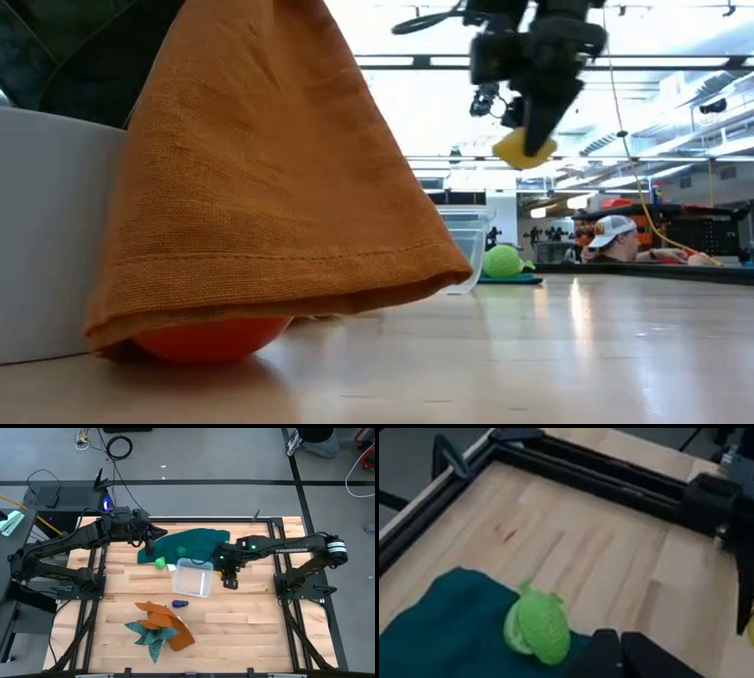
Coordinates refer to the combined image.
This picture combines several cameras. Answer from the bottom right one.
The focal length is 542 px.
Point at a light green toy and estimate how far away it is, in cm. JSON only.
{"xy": [539, 625], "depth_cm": 47.7}
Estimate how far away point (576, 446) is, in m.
0.75
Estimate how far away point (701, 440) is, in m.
2.79
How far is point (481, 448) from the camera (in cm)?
70.9
